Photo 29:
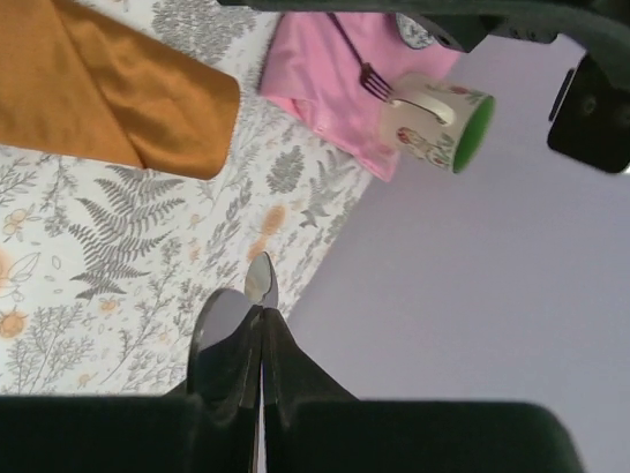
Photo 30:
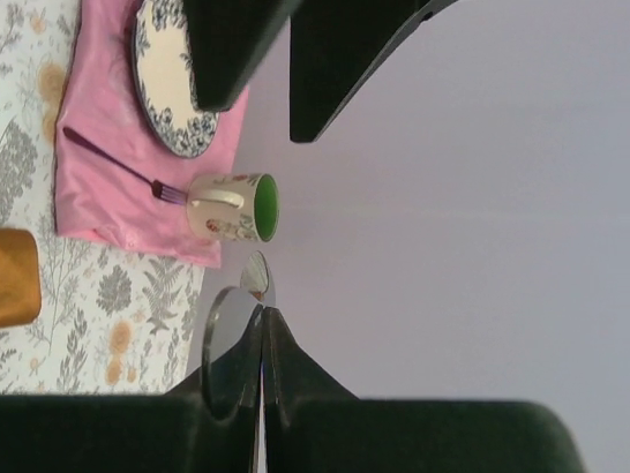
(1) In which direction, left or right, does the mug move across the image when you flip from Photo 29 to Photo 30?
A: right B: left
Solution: B
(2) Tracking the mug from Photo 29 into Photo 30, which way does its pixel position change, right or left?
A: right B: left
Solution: B
